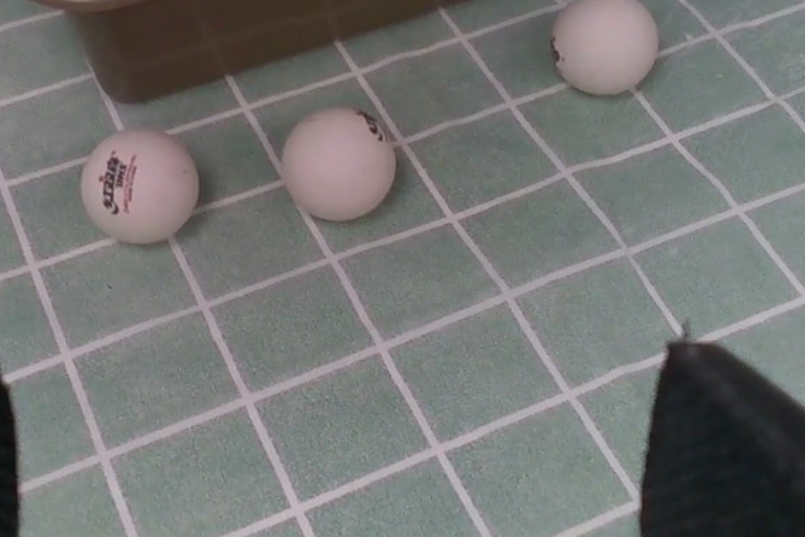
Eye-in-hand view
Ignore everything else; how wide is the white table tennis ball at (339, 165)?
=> 1.5 in
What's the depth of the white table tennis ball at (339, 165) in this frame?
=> 16.9 in
